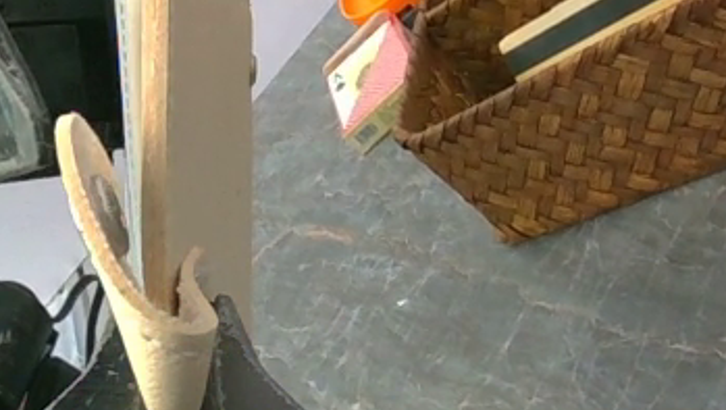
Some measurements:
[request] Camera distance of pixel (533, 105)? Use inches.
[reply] 14.4 inches
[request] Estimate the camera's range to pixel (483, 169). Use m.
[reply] 0.398 metres
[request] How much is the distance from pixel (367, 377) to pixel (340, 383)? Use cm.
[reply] 2.0 centimetres
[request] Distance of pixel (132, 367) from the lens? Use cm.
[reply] 10.4 centimetres
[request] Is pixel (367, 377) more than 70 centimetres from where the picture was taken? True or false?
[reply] false
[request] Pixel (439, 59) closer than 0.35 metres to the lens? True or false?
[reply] false
